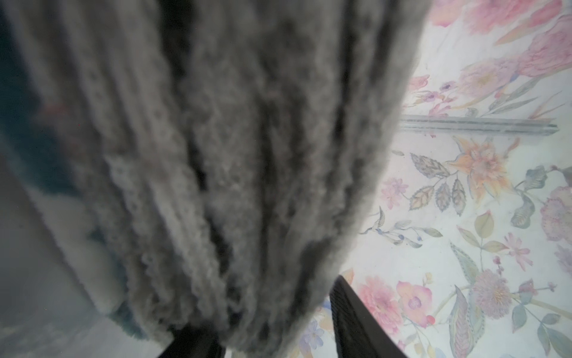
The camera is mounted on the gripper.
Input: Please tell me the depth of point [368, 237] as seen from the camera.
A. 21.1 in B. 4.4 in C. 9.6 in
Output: A
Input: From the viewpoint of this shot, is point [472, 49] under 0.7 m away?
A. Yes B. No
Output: A
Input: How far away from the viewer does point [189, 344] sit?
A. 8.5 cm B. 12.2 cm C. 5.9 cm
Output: C
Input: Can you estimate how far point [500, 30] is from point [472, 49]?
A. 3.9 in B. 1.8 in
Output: B
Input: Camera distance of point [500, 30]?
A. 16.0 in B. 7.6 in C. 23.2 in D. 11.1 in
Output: A
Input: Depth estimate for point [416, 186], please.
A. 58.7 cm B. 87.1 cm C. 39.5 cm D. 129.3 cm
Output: A
